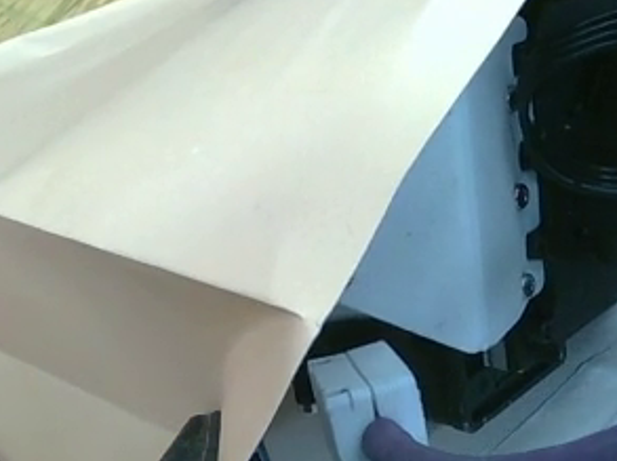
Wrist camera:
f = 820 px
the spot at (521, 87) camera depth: 16.7 cm
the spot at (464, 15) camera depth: 12.4 cm
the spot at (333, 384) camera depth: 13.1 cm
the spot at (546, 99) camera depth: 17.1 cm
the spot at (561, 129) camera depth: 17.4 cm
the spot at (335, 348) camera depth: 14.3 cm
